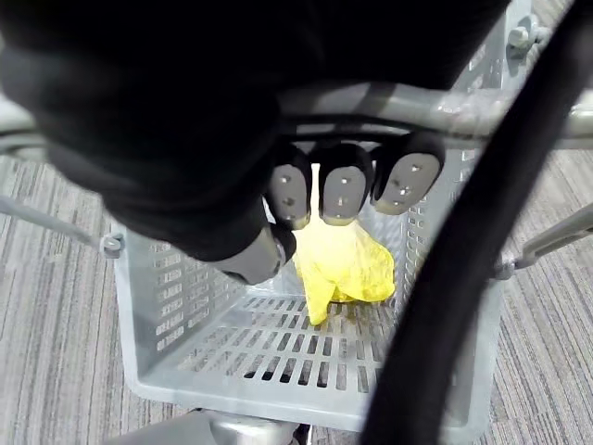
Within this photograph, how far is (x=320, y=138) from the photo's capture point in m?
0.08

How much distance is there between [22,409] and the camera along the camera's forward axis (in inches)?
25.12

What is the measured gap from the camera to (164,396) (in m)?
0.22

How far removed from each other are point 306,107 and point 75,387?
857 millimetres

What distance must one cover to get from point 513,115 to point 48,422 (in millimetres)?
933

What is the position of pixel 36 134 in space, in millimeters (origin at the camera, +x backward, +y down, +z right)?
(-77, -27, -70)

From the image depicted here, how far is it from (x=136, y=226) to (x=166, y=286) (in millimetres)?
209

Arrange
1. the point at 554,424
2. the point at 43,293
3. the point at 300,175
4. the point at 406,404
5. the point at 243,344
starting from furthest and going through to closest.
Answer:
the point at 43,293 → the point at 554,424 → the point at 243,344 → the point at 300,175 → the point at 406,404

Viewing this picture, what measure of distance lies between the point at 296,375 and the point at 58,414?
0.72m

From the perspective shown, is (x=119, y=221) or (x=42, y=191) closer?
(x=119, y=221)

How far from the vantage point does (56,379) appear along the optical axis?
657 millimetres

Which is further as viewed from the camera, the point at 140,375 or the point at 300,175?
the point at 140,375

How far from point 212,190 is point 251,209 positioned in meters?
0.01

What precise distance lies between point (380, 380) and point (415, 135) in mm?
63

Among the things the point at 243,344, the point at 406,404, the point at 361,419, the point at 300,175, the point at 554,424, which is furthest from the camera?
the point at 554,424

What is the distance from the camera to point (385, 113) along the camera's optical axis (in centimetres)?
7.2

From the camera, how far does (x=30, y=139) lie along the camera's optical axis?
0.259 ft

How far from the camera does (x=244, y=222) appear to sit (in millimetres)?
76

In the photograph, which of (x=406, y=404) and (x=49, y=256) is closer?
(x=406, y=404)

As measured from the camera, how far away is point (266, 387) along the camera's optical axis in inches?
8.76

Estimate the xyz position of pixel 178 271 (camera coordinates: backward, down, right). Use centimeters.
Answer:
(-27.4, 3.7, -10.8)

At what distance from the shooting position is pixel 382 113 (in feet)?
0.24

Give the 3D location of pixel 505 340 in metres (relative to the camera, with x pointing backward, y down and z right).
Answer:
(-0.558, 0.214, 0.432)
